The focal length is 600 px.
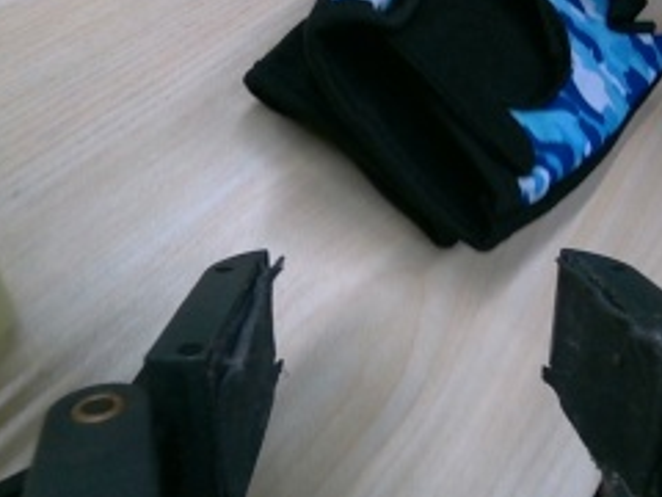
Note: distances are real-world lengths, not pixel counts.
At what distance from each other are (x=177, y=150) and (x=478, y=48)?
8.2cm

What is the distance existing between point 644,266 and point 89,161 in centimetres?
15.1

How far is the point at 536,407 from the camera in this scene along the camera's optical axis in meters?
0.139

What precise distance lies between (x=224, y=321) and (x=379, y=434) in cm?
6.4

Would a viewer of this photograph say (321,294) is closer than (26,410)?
No

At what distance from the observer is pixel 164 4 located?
175 millimetres

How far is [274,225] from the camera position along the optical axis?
148 mm

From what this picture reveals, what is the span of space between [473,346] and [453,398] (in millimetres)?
14

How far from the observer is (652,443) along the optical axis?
0.224ft

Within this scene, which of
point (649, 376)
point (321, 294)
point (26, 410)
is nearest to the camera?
point (649, 376)

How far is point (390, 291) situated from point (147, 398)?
0.085 m

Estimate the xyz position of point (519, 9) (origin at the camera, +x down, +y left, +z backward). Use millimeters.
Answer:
(-67, -53, -164)

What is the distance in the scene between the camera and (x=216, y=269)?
93 millimetres

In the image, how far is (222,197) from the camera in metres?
0.148

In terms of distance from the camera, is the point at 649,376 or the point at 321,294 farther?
the point at 321,294

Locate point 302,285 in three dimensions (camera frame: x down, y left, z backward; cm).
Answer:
(0.9, 0.7, -14.1)

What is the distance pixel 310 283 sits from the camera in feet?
0.467

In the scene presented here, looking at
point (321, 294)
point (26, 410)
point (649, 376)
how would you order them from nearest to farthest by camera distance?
1. point (649, 376)
2. point (26, 410)
3. point (321, 294)

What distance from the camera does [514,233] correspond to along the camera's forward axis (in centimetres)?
15.3

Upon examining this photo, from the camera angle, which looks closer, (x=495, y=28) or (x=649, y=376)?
(x=649, y=376)

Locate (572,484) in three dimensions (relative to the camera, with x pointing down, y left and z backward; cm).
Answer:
(5.3, -5.5, -13.1)

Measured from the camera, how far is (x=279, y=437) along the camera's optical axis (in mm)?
124

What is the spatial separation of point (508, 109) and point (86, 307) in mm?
109
